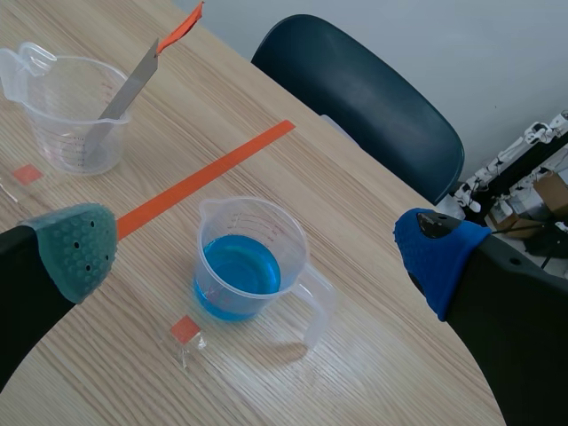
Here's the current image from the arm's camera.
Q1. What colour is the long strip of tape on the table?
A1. Orange-red

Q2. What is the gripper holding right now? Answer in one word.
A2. Nothing

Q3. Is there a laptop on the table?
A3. No, there is no laptop on the table.

Q4. Measured from the camera, is the spot at (508, 81) farther than the blue cup at pixel (249, 261)?
A4. Yep.

